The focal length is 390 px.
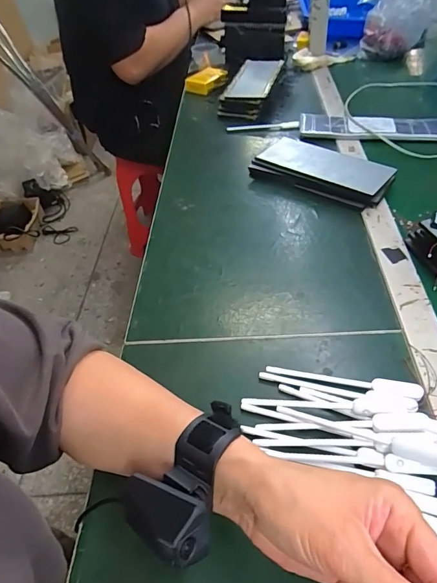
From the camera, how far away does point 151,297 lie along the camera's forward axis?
48.2cm

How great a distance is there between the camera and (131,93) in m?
1.151

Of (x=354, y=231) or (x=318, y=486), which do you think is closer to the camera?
(x=318, y=486)

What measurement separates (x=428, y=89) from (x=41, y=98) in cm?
170.3

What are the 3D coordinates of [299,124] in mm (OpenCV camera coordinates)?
(151, -304, 727)

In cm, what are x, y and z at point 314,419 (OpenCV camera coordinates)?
(8.5, 11.2, 33.3)

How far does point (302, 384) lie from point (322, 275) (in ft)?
0.501

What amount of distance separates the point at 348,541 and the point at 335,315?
26.7 centimetres

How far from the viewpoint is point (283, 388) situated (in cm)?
36.7

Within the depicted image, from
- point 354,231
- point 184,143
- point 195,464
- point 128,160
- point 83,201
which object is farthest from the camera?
point 83,201

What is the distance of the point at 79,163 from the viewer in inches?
81.76

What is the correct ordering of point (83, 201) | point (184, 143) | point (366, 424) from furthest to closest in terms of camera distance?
point (83, 201), point (184, 143), point (366, 424)

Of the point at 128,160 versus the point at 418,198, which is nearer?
the point at 418,198

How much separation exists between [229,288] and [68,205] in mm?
1621

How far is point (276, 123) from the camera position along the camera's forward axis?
72.8 centimetres

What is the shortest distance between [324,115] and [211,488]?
2.242ft

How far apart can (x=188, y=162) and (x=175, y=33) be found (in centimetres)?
58.0

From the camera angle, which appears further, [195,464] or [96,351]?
[96,351]

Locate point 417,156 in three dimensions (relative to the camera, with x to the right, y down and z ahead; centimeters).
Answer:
(33.0, -22.2, 63.6)

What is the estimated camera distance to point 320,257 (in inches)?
19.16

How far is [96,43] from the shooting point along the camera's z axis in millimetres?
1100

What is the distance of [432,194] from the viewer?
56.3 centimetres

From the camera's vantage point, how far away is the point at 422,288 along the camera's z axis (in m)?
0.431
